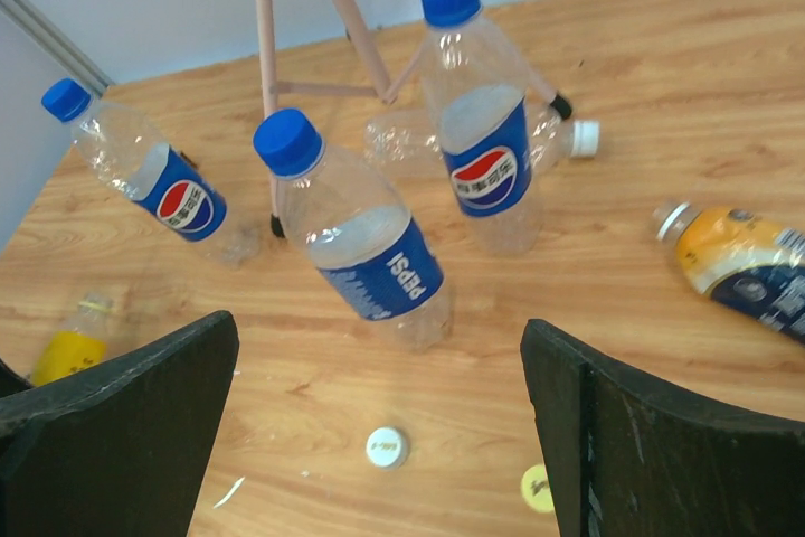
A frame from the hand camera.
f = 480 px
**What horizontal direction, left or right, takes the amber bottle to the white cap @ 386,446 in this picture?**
left

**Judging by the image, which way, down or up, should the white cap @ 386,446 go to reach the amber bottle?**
up

